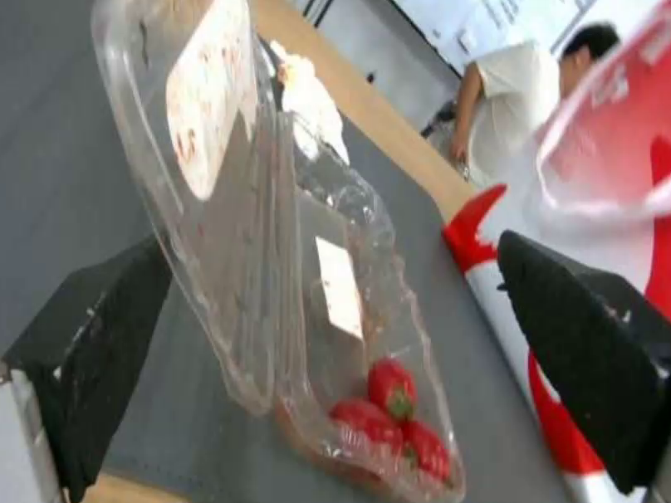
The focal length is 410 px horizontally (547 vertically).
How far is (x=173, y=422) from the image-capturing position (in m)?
0.139

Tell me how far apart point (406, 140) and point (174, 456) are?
62.3cm

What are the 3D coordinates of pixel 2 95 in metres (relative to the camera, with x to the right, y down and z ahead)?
(-0.141, -0.050, 0.160)

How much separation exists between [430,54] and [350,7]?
0.746 metres

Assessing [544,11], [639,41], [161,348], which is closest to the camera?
[161,348]

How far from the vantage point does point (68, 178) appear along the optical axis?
16.3cm

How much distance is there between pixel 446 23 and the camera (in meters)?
3.047

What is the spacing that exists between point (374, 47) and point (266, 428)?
3.303 m

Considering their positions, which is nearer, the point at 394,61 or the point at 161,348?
the point at 161,348

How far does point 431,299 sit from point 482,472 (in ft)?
0.434

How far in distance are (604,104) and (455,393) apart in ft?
0.733

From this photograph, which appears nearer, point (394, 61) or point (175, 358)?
point (175, 358)

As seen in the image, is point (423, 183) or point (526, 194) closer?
point (526, 194)

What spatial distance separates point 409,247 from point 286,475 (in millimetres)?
275

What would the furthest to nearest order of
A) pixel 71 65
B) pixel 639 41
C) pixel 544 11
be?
pixel 544 11
pixel 639 41
pixel 71 65

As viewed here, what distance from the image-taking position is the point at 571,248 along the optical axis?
1.140 feet

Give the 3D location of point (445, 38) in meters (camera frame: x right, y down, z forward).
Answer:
(0.837, -1.220, 3.102)

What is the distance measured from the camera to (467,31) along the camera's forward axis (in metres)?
3.112

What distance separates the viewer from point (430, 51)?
10.813 feet

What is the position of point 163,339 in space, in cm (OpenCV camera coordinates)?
(-6.8, 2.6, 15.5)

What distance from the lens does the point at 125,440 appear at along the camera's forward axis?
12.7 centimetres

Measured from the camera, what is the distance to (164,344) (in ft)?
0.506

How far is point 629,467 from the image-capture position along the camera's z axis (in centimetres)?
8.2
